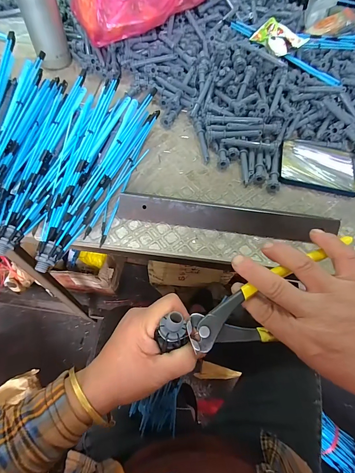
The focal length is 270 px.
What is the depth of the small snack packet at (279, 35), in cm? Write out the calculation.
Edges: (249, 37), (309, 40)
Real size ≈ 11.8 cm
Apparent size = √((309 - 249)² + (40 - 37)²) = 60 px
Depth = focal length × real size / apparent size = 270 × 11.8 / 60 = 53.1 cm
